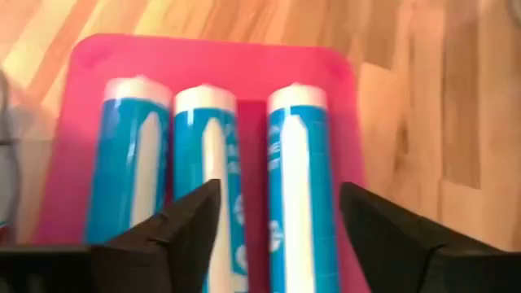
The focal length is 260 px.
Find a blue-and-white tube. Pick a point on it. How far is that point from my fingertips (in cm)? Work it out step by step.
Where the fingertips would meet: pixel (287, 195), depth ≈ 11.0 cm
Blue-and-white tube: pixel (303, 256), depth ≈ 16.6 cm
Forward = object depth - fingertip depth = 16.6 - 11.0 = 5.6 cm
Right of the fingertips ≈ 1.5 cm
Down from the fingertips ≈ 4.9 cm
Total distance = √(forward² + right² + down²) = √(5.6² + 1.5² + 4.9²) = 7.6 cm
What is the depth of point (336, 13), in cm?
29.1
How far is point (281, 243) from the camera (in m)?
0.171
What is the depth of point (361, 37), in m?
0.286
